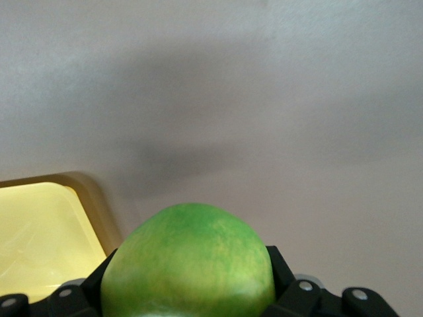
Farther one, pixel column 104, row 206 or the apple at column 190, row 263?
pixel column 104, row 206
Looking at this photo, what's the depth of the tray at column 43, row 238? Report lengths in cm. Roughly is fine.
40
Where along the depth axis is pixel column 10, row 114, counting from the camera? Report lengths in cm. Roughly is fine.
32
So how far away from us is pixel column 326, row 263 in this picture? Report lengths in cm. Roughly is fine.
39
I'm wondering how far the apple at column 190, row 263 is from pixel column 225, row 22. Report lengths in cm. Roughly is fine.
24
